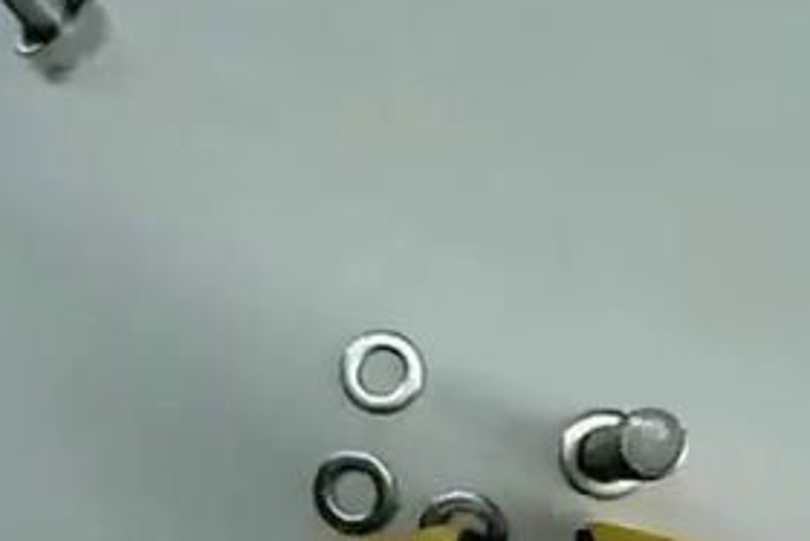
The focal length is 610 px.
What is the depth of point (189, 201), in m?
0.16
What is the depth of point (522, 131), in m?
0.16
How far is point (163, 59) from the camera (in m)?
0.18
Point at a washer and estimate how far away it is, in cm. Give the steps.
Location: (383, 342)
Edges: (342, 371), (423, 371)
Size in the image = 423 - 342 = 81 px
Physical size: about 1.9 cm
Depth = focal length * physical size / size in the image = 610 * 1.9 / 81 = 14.3 cm
